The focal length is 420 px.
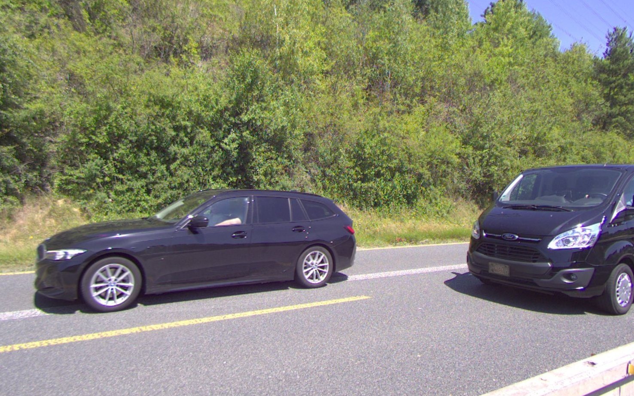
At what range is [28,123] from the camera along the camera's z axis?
10.6 m

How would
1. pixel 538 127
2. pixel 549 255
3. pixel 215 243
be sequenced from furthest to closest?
1. pixel 538 127
2. pixel 549 255
3. pixel 215 243

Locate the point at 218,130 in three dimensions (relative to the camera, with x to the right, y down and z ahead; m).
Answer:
(-2.99, -1.98, 12.70)

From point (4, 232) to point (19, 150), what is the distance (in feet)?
8.01

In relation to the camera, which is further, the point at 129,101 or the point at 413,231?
the point at 413,231

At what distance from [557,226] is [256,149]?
30.6 feet

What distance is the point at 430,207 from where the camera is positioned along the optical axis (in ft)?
55.9

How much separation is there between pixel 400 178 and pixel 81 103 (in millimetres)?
11254

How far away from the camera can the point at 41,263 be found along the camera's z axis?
7.46 meters

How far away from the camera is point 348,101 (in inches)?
759

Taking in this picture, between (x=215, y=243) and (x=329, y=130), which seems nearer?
(x=215, y=243)

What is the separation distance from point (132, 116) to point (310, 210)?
7081 millimetres

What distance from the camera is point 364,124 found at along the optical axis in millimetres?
16334

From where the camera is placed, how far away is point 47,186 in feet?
35.8

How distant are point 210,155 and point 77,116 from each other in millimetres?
3641

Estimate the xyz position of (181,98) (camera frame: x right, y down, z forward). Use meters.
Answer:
(-4.19, -2.95, 12.83)

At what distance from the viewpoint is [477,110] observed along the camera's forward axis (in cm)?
2055

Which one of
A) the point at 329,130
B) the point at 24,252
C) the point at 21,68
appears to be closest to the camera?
the point at 24,252

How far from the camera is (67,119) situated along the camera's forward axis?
10.6m

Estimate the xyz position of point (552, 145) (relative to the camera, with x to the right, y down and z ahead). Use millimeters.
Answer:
(12244, -2629, 22602)

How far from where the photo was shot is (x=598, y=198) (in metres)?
7.34

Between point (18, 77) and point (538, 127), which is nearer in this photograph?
point (18, 77)

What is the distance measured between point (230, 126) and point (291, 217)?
6460 mm
